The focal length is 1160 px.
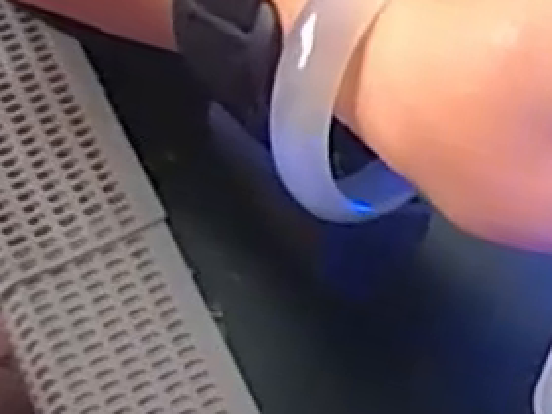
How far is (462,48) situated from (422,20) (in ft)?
0.057

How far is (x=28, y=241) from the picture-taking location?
1.228 ft

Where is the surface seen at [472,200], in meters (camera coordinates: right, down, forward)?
(0.038, -0.002, 0.225)

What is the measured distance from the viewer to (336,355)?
34.8 cm

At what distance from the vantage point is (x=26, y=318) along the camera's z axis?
1.192 ft

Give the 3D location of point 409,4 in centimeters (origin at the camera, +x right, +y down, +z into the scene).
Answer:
(2.7, -4.1, 23.9)

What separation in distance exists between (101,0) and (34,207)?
68 mm

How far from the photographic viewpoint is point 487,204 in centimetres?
22.3

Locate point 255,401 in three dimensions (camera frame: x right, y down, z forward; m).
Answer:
(-0.006, 0.056, 0.343)

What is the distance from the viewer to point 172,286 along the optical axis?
0.362 metres

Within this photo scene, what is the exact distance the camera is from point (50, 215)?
378 mm

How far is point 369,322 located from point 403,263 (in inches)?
0.82

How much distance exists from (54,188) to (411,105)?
17.8 cm

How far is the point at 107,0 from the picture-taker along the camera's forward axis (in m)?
0.356

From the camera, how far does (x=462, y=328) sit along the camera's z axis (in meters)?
0.343

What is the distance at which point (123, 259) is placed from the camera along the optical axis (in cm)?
36.8
